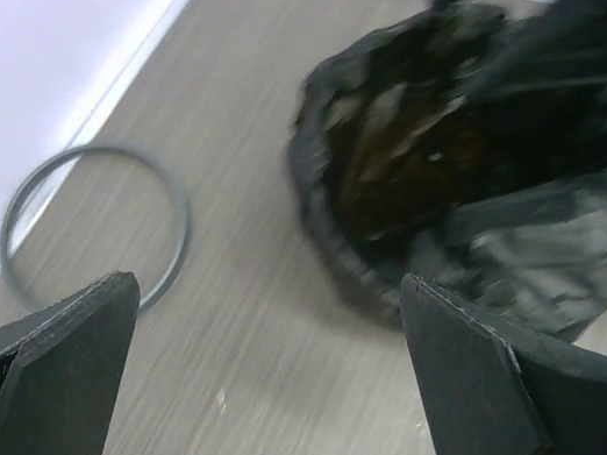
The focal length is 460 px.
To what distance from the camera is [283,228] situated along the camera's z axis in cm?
56.6

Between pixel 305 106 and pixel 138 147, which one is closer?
pixel 305 106

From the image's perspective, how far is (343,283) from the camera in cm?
31.1

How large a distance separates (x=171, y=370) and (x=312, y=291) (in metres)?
0.19

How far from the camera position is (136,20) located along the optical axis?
2.113 feet

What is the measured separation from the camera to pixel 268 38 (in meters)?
0.66

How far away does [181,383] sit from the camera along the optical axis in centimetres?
51.2

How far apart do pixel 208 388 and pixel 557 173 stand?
40.5 cm

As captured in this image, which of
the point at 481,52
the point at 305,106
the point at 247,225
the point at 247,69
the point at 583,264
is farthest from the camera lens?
the point at 247,69

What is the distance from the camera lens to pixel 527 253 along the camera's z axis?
0.955 feet

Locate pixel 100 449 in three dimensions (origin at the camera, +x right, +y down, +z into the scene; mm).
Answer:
(-53, 58, 116)

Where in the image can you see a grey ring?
(180, 217)

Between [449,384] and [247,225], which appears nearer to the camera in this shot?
[449,384]

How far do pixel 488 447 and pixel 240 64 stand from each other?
630mm

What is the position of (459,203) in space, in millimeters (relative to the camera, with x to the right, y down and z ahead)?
(142, -22, 425)

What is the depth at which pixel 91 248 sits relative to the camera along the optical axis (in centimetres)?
56.4

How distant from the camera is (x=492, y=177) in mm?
408

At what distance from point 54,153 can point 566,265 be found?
60.1 centimetres
